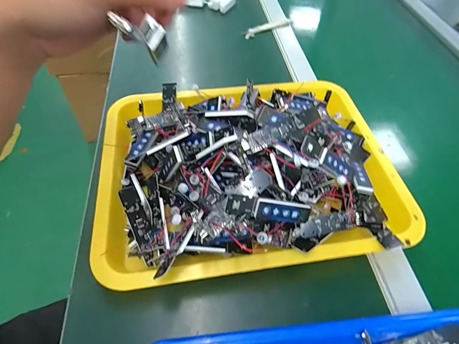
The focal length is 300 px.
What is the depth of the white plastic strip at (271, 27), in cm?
59.7
